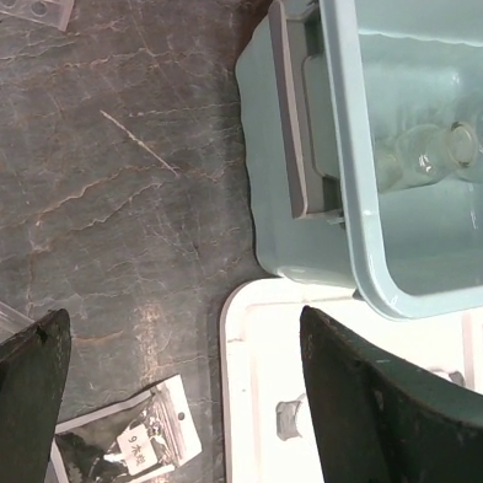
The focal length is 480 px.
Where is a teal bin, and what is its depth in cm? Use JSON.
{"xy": [370, 51], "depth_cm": 38.3}
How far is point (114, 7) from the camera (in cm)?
33.0
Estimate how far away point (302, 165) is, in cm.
22.4
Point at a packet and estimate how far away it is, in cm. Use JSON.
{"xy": [107, 450], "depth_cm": 31.4}
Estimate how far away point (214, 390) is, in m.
0.347
